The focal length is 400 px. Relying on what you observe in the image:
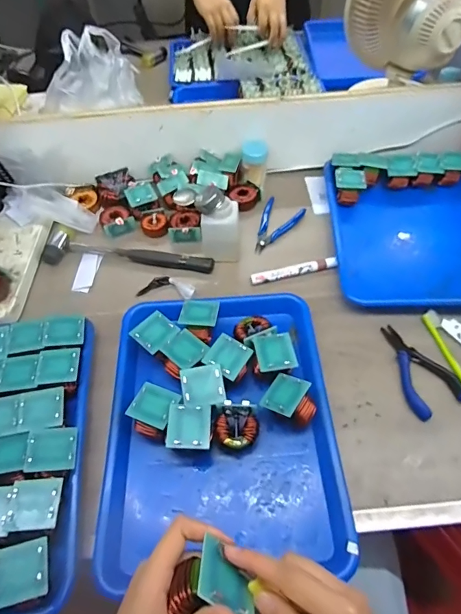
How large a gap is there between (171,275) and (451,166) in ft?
1.682

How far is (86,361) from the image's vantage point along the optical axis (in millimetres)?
498

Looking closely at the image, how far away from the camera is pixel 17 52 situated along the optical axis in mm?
1130

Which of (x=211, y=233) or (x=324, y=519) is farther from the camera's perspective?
(x=211, y=233)

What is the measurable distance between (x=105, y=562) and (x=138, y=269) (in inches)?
15.12

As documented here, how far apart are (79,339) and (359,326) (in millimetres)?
363

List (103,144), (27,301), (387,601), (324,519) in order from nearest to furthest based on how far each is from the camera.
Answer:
(324,519), (387,601), (27,301), (103,144)

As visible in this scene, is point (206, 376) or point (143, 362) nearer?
point (206, 376)

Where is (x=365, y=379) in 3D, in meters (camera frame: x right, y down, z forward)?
(0.168, 0.090, 0.501)

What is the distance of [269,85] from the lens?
0.890 metres

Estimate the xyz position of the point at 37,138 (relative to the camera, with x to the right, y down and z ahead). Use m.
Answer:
(-0.314, -0.273, 0.652)

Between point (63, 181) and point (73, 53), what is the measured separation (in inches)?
8.87

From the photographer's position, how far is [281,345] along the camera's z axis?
1.575 ft

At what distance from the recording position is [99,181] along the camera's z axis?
70.5 centimetres

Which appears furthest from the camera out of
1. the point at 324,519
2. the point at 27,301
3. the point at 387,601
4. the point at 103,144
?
the point at 103,144

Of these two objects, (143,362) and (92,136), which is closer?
(143,362)

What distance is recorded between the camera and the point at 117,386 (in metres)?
0.479

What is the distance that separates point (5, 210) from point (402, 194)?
0.694 meters

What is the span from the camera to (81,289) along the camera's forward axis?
23.82 inches

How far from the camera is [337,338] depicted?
0.529 meters

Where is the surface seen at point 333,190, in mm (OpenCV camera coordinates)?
(174, -197, 681)

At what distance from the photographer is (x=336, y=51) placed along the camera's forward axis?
1076mm

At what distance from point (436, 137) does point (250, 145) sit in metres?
0.345
